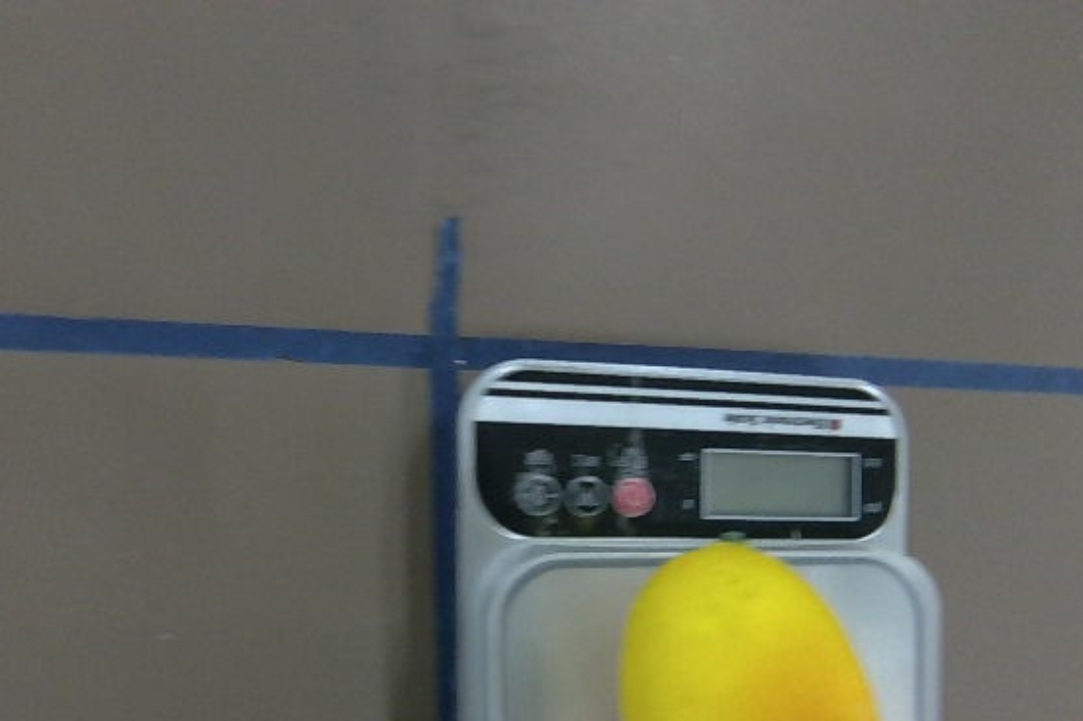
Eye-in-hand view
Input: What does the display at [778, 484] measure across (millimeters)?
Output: 22 mm
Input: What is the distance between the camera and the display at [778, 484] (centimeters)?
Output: 28.6 cm
